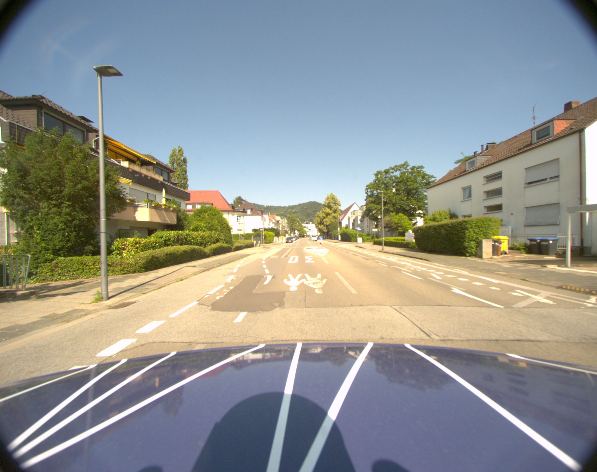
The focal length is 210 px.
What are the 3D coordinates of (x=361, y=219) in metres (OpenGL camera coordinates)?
(15.55, 4.61, -52.69)

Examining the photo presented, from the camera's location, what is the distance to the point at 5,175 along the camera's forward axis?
824cm

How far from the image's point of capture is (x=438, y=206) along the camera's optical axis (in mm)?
25843

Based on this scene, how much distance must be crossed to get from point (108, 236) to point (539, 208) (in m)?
29.8

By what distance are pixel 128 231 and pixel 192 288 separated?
10.9 m

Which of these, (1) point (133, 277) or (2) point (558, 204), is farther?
(2) point (558, 204)

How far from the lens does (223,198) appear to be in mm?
47584

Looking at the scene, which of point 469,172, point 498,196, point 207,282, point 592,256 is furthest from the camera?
point 469,172

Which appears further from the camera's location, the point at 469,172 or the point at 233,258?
the point at 469,172

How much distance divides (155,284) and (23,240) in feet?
25.9

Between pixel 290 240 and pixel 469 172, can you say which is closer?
pixel 469 172

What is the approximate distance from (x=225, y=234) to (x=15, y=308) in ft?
48.6

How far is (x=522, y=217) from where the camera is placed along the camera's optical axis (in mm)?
15913

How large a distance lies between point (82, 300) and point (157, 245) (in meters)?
6.20

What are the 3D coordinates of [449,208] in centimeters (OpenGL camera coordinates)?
(1625, 326, -2268)

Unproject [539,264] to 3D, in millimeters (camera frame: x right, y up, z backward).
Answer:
(10209, -1086, -8927)

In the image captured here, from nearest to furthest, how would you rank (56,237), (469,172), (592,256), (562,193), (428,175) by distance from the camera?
(56,237) → (592,256) → (562,193) → (469,172) → (428,175)

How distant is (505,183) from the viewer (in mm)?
17177

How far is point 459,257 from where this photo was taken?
11.8 meters

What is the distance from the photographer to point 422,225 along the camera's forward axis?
1757 cm

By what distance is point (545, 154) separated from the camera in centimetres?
1432

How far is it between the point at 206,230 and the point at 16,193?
1090 centimetres

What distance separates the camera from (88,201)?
8.95 metres
